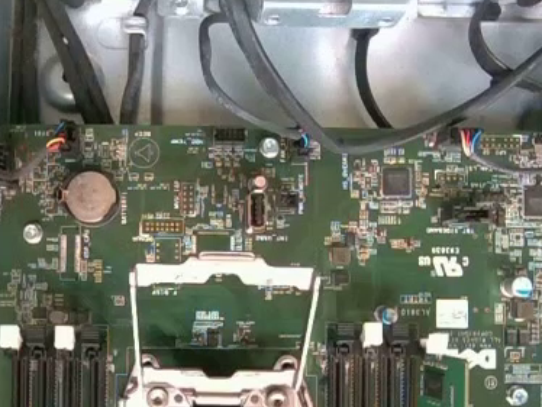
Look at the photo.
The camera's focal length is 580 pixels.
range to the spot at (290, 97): 194 mm
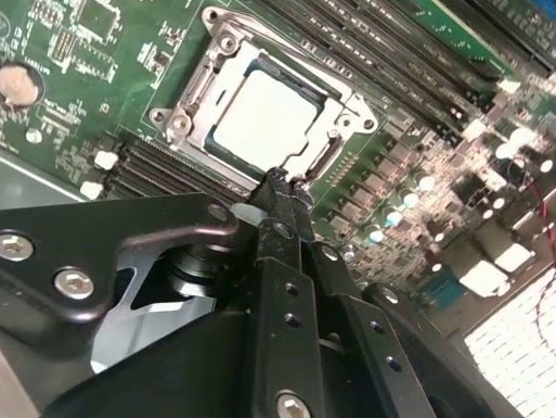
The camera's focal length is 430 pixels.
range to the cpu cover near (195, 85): 208 mm
